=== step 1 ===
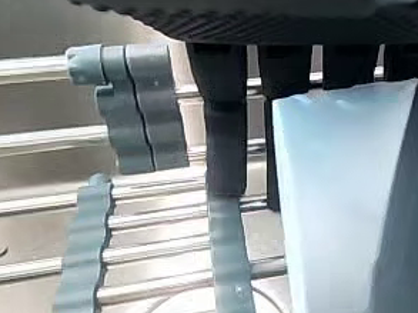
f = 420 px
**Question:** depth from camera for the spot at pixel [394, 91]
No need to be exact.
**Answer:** 3 in

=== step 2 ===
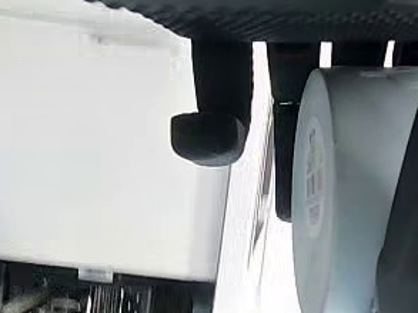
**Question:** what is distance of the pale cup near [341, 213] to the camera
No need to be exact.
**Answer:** 3 in

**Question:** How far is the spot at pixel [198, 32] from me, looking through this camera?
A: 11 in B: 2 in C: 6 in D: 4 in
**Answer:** D

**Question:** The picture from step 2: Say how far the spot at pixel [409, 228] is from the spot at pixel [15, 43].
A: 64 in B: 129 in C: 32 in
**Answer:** C

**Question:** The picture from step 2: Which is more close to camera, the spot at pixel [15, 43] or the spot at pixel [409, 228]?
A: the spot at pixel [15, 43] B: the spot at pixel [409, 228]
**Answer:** B

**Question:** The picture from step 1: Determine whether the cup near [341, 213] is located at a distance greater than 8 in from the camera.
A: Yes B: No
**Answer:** B

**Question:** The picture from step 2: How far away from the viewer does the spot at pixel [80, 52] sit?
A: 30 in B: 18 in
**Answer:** A

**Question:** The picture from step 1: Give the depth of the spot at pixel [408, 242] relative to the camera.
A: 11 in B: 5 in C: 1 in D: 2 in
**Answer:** D

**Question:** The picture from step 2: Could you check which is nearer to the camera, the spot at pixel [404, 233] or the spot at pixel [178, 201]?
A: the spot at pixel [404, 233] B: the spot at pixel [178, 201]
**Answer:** A

